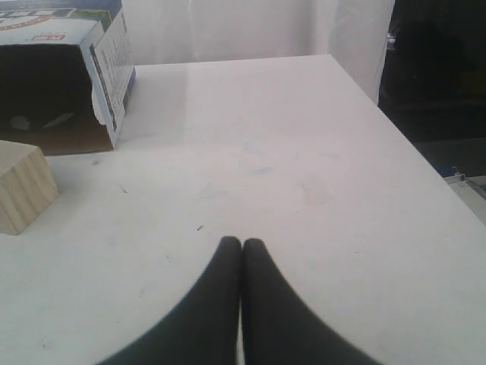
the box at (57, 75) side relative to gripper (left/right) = Left.
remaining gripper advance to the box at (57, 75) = 0.381 metres.
